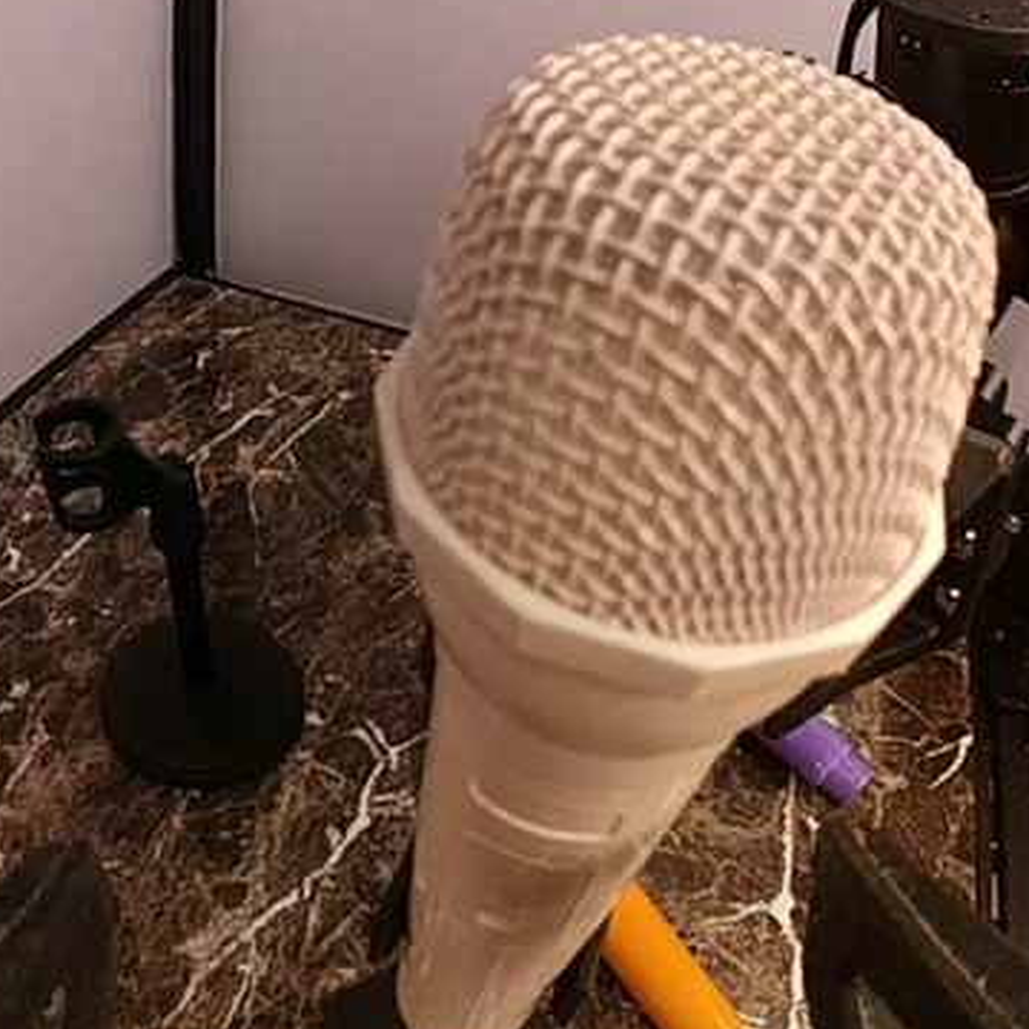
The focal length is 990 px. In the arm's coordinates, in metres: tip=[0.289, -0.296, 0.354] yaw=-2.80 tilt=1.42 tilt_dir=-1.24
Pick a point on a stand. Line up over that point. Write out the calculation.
Stand: pixel (204, 709)
Going straight down, the gripper lands: below the picture
Gap right in the picture ~ -0.101 m
Gap up in the picture ~ 0.268 m
Picture right, in the arm's axes = (cos(yaw), sin(yaw)) = (cos(-2.80), sin(-2.80)) = (-0.942, -0.335)
Picture up, in the arm's axes = (-sin(yaw), cos(yaw)) = (0.335, -0.942)
Move = gap right * picture right + gap up * picture up = -0.101 * (-0.942, -0.335) + 0.268 * (0.335, -0.942) = (0.185, -0.219) m
New position = tip + move = (0.289, -0.296) + (0.185, -0.219) = (0.474, -0.515) m
Distance to move = sqrt(0.185**2 + (-0.219)**2) = 0.287 m
Lined up before the move (within 0.02 m)? 0.287 >= 0.02, so no
